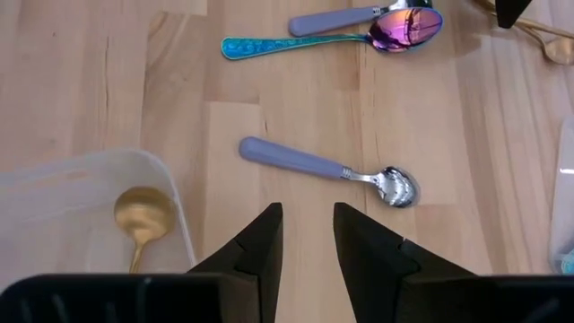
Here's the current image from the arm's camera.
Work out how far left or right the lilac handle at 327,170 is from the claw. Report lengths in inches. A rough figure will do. 1 right
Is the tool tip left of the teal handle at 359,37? yes
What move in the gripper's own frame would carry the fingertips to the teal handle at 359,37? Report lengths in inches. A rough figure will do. 2 right / 3 up / 8 forward
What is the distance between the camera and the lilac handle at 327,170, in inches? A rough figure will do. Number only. 9
